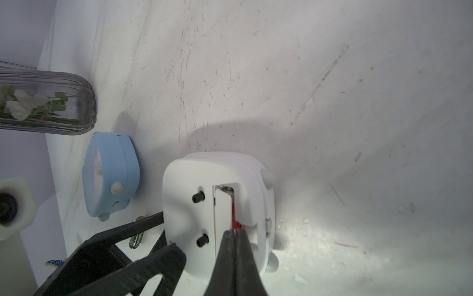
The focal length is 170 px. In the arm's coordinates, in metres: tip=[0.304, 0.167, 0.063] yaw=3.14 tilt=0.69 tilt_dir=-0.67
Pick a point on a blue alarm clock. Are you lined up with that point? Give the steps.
Blue alarm clock: pixel (109, 174)
Where the gripper would land, going straight down: (267, 208)
Gap right in the picture ~ -0.172 m
Gap up in the picture ~ 0.014 m
Picture right, in the arm's axes = (cos(yaw), sin(yaw)) = (cos(3.14), sin(3.14)) = (-1.000, 0.002)
Picture up, in the arm's axes = (-sin(yaw), cos(yaw)) = (-0.002, -1.000)
Move = gap right * picture right + gap up * picture up = -0.172 * (-1.000, 0.002) + 0.014 * (-0.002, -1.000) = (0.172, -0.014) m
Goal = tip + move = (0.304, 0.167) + (0.172, -0.014) = (0.476, 0.153) m
Distance to move = sqrt(0.172**2 + (-0.014)**2) = 0.173 m
Lined up (within 0.02 m)? 0.173 >= 0.02, so no
